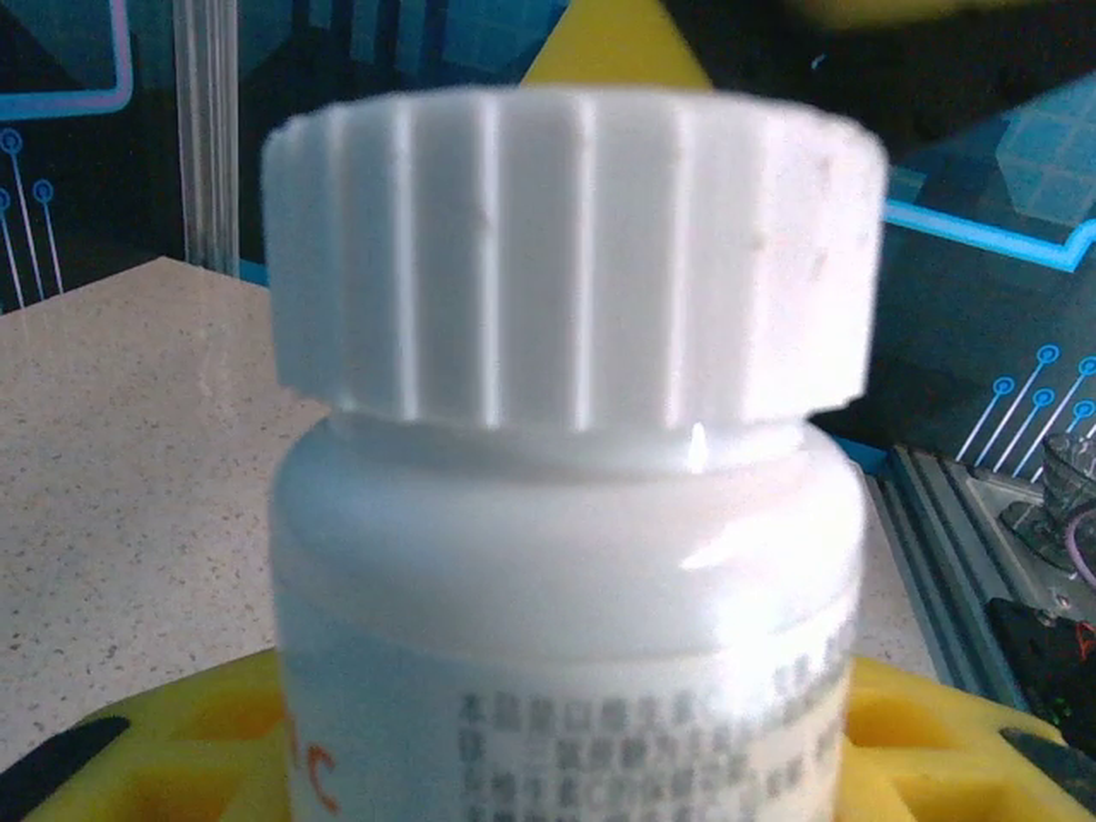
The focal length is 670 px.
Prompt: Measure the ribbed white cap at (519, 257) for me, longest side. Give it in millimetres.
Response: 51mm

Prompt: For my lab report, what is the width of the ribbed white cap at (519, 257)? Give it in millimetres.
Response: 22mm

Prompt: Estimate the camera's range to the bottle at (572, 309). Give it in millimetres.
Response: 45mm

